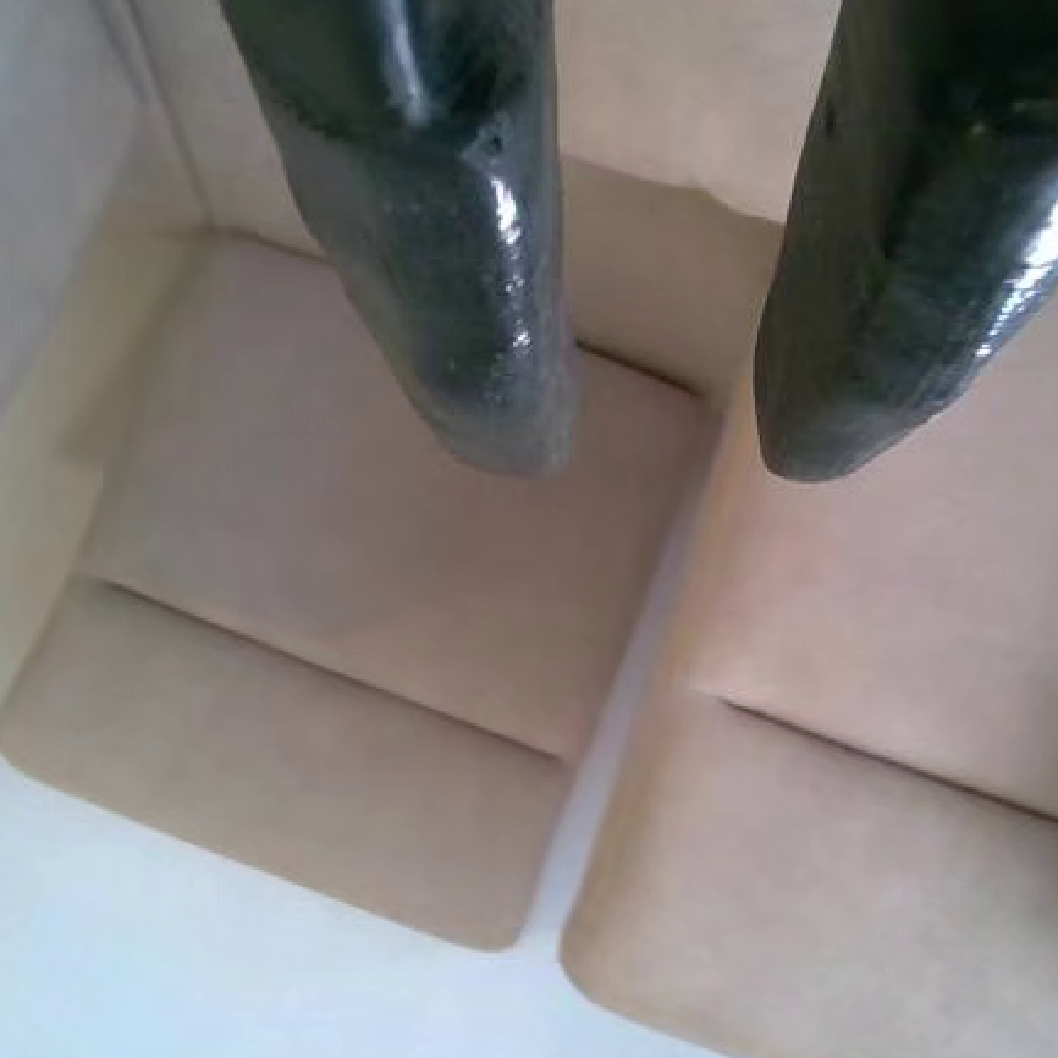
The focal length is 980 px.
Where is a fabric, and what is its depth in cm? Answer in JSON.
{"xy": [287, 766], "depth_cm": 93.9}
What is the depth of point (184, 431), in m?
0.99
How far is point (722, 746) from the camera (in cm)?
65.9
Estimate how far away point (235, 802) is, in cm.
93.5
